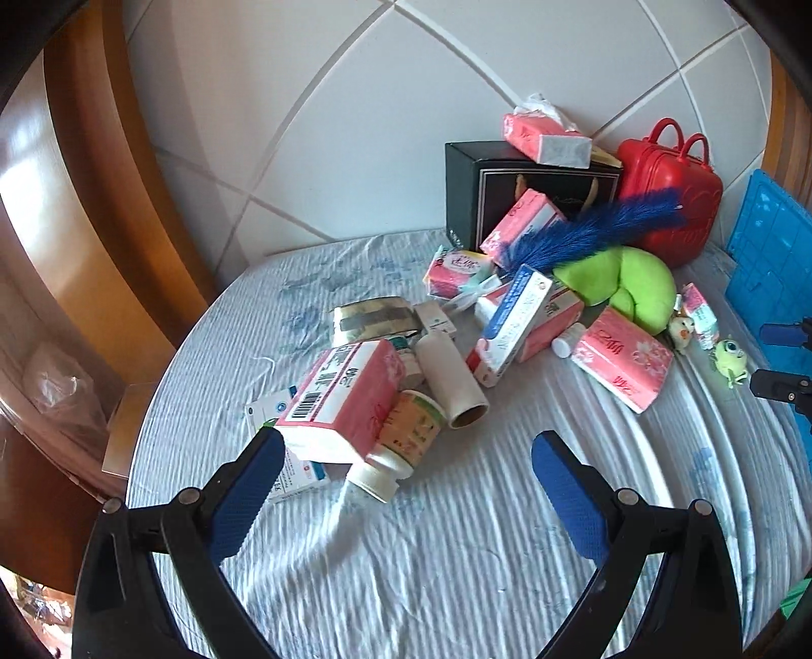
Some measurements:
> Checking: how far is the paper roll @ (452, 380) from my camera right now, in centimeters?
30.5 cm
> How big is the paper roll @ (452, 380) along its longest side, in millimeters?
106 mm
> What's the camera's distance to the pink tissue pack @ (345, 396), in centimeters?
25.0 cm
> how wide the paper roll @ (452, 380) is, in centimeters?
4.6 cm
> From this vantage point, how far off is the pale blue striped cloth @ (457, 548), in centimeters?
23.6 cm
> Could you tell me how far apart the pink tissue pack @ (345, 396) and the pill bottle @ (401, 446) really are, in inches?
2.5 in
